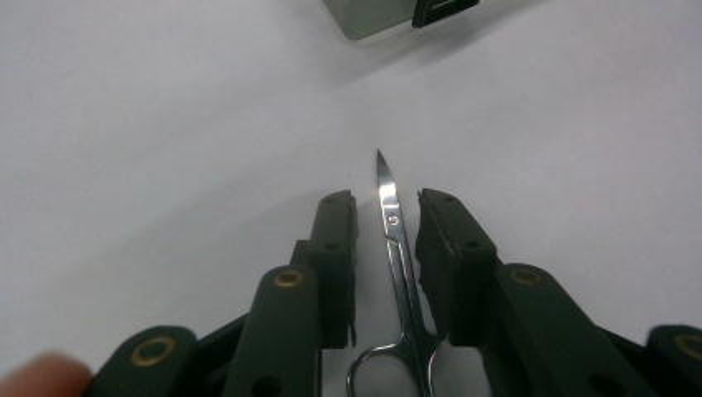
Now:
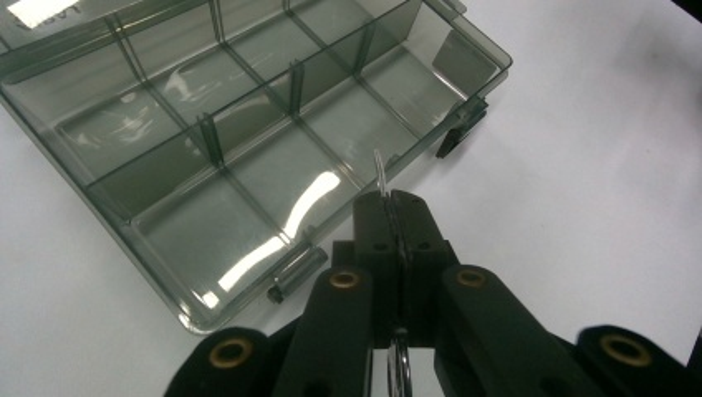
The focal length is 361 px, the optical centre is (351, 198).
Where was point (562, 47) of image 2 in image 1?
out of view
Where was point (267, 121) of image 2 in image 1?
out of view
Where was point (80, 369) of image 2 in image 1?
[213, 41]
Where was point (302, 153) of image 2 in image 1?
out of view
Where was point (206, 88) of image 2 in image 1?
out of view
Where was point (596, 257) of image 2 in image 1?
out of view
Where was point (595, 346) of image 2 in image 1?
on the gripper
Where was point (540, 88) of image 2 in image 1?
out of view
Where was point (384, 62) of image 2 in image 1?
out of view
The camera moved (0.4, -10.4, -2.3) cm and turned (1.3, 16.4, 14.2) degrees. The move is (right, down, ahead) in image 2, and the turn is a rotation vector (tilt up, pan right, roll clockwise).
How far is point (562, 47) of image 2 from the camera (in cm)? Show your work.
Same point in image 1: out of view, so can't triangulate
Estimated depth ≈ 27.2 cm
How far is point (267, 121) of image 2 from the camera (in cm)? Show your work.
Same point in image 1: out of view, so can't triangulate
Estimated depth ≈ 18.1 cm
